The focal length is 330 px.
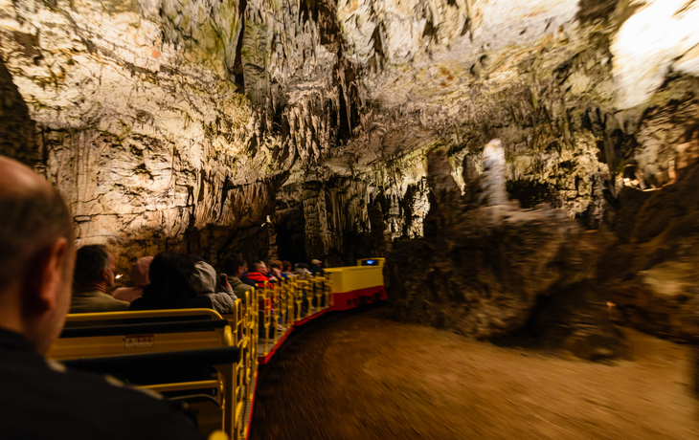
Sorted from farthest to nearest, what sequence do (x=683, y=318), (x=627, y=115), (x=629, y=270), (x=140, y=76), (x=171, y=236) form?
(x=627, y=115) → (x=171, y=236) → (x=140, y=76) → (x=629, y=270) → (x=683, y=318)

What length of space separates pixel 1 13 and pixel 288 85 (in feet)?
20.6

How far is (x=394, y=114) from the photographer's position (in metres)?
12.8

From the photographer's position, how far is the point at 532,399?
10.5 feet

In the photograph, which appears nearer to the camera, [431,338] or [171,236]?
[431,338]

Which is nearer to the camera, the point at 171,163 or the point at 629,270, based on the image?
the point at 629,270

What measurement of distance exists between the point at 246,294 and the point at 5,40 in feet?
26.2

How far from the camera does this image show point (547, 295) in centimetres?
480

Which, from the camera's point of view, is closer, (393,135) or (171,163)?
(171,163)

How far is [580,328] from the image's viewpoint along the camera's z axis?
174 inches

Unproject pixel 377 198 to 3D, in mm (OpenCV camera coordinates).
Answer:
(1520, -1159, 17625)

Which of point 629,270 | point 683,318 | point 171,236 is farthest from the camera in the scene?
point 171,236

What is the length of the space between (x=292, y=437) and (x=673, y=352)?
5245 millimetres

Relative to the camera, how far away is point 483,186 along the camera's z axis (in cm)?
609

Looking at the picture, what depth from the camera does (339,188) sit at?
58.4 ft

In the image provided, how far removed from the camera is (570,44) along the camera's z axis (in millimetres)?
9812

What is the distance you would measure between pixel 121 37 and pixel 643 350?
1104 centimetres

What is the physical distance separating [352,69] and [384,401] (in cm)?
969

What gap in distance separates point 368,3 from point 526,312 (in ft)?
25.7

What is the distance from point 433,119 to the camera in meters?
13.3

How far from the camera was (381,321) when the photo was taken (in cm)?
689

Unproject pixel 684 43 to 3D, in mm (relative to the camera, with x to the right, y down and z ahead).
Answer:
(8428, -4449, 8250)

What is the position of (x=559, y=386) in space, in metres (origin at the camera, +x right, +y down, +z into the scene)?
(2.22, 1.77, 3.46)
